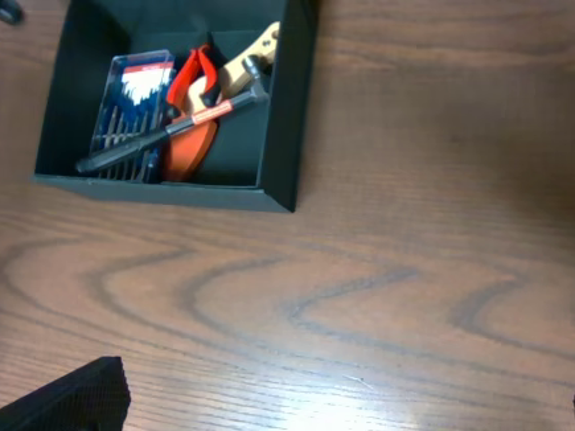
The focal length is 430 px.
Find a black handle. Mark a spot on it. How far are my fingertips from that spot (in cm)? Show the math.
Where the fingertips would meet: at (327, 393), depth ≈ 9.5 cm
Black handle: at (122, 152), depth ≈ 35.7 cm
Ahead = object depth − fingertip depth = 35.7 − 9.5 = 26.2 cm
Right of the fingertips ≈ -17.1 cm
Down from the fingertips ≈ -10.5 cm
Total distance = √(ahead² + right² + down²) = √(26.2² + (-17.1)² + (-10.5)²) = 33.0 cm
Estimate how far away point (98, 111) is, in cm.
39.8
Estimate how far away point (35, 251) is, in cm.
41.4
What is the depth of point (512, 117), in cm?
35.2
